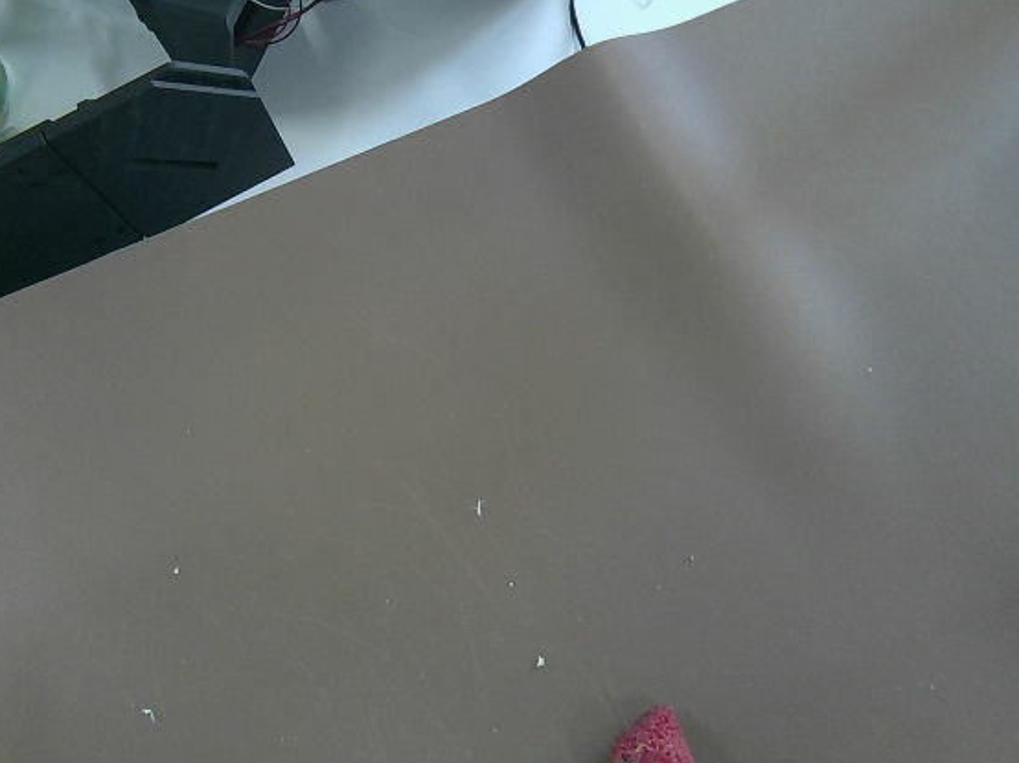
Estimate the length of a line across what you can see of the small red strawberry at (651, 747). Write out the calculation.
Physical span ≈ 2.9 cm
Endpoints: (613, 747), (688, 747)
Span in the image = 688 − 613 = 75 px
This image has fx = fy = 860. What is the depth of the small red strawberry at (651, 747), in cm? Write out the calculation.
Depth = focal length × physical span / span in the image = 860 × 2.9 / 75 = 33.3 cm
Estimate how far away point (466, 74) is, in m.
0.590
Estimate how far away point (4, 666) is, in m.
0.399
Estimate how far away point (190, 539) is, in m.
0.407
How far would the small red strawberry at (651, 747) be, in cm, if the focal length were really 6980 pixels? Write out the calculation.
Depth = focal length × physical span / span in the image = 6980 × 2.9 / 75 = 269.9 cm
